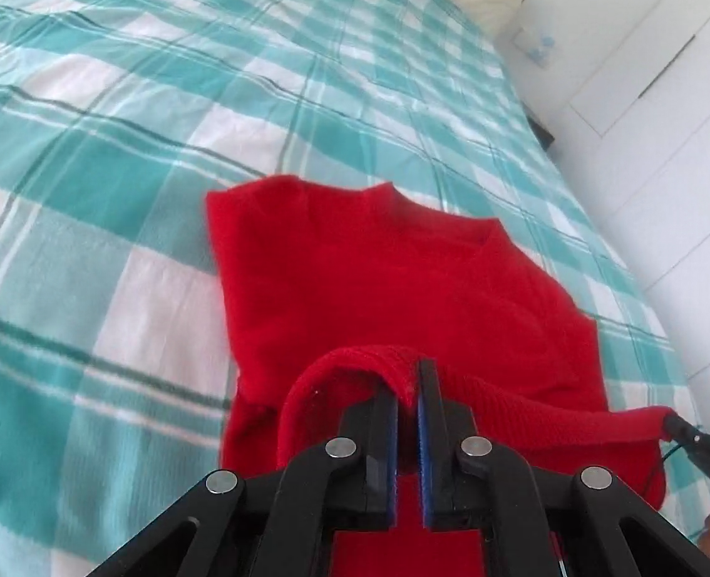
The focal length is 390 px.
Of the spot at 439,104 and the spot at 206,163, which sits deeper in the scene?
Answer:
spot at 439,104
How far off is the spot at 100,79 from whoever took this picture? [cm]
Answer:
24
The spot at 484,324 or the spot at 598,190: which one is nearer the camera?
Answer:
spot at 484,324
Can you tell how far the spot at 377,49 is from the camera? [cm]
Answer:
75
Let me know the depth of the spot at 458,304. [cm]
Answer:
29
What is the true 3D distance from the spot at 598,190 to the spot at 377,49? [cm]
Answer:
125
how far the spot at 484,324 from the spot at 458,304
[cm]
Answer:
3
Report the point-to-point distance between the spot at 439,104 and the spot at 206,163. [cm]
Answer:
56
